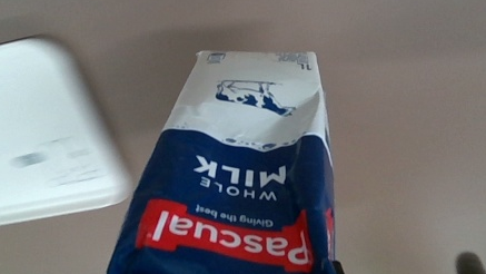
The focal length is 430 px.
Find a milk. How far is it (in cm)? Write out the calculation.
Pixel: (236, 219)
Edges: (125, 218), (334, 218)
Apparent size = 334 − 125 = 209 px
Physical size ≈ 6.8 cm
Distance = focal length × physical size / apparent size = 430 × 6.8 / 209 = 14.0 cm
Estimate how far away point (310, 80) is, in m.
0.232
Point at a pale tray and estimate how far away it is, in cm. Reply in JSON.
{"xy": [2, 136], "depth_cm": 48.7}
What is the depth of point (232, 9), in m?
0.411
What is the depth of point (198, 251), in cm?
12.3
